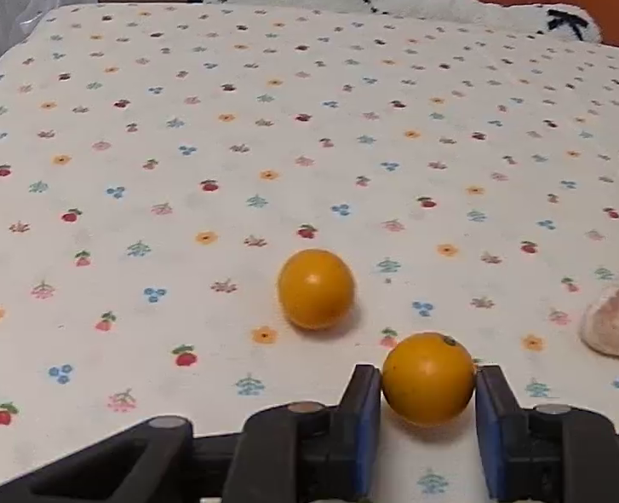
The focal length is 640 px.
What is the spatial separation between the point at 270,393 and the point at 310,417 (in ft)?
0.24

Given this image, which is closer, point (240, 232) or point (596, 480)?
point (596, 480)

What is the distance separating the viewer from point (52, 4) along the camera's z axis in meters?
1.29

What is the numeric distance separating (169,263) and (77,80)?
15.2 centimetres

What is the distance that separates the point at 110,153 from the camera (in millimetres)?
263

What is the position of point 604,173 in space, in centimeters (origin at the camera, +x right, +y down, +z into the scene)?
(15.1, -4.0, 30.0)

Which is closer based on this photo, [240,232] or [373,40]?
[240,232]

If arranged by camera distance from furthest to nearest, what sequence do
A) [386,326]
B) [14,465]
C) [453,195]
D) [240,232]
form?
[453,195]
[240,232]
[386,326]
[14,465]

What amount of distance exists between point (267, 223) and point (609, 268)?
0.14 metres

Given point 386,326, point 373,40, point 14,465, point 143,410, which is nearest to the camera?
point 14,465

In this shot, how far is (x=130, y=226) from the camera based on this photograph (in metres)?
0.23

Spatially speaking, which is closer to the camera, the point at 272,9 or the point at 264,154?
the point at 264,154

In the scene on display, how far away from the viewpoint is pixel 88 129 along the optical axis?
0.904ft

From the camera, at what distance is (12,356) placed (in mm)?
177

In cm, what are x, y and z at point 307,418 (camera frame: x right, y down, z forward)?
(-0.1, 2.9, 10.9)

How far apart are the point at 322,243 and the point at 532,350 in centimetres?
8.5

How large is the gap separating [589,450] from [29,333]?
164mm

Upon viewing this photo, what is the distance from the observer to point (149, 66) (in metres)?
0.33

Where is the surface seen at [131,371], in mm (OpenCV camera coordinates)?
(-53, 35, 180)

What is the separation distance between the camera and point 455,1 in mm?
676

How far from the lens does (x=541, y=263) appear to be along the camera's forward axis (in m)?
0.24

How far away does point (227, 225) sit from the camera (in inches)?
9.29

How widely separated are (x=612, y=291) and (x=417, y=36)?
0.880 ft
